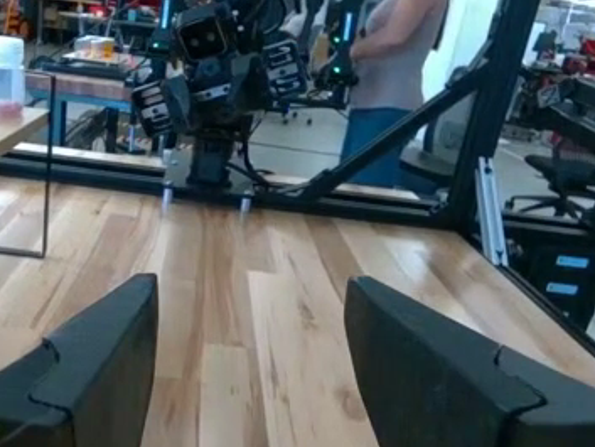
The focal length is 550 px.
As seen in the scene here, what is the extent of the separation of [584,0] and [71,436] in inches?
178.59

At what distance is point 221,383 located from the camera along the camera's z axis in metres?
0.39

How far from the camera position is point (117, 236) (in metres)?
0.58

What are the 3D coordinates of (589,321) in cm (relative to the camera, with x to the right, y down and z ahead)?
(42.1, 14.2, 87.5)

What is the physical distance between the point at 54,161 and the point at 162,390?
504 mm

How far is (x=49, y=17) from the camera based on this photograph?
363.6 cm

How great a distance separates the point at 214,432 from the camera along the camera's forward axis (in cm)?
34.2

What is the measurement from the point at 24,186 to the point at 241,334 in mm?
400

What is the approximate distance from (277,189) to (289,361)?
1.217 feet

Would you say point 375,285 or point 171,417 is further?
point 171,417

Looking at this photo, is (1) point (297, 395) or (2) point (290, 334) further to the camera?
(2) point (290, 334)

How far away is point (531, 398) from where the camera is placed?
0.07m

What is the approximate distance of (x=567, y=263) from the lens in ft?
2.75

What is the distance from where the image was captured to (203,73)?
60.7 centimetres

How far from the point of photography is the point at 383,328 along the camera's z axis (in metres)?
0.09

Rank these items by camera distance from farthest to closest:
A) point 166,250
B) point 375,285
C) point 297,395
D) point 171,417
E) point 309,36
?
1. point 309,36
2. point 166,250
3. point 297,395
4. point 171,417
5. point 375,285

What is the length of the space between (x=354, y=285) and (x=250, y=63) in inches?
20.52

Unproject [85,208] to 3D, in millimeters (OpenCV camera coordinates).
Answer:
(-261, -18, 640)

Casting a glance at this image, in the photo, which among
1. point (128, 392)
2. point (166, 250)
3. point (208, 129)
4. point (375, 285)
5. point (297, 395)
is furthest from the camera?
point (208, 129)

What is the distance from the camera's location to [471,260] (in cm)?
71.9

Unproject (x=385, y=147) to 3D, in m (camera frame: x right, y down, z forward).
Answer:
(0.113, -0.101, 0.750)

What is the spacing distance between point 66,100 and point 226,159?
111.9 cm

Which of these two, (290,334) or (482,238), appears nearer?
(290,334)
